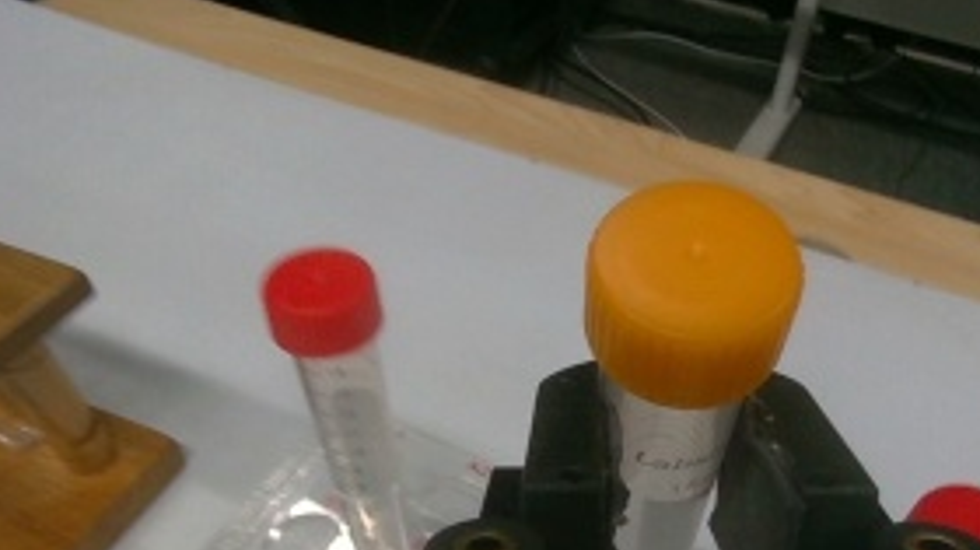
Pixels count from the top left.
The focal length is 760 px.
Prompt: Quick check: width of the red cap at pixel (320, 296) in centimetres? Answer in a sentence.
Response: It measures about 2.0 cm.

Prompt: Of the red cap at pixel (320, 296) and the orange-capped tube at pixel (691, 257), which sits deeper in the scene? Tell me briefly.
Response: The red cap.

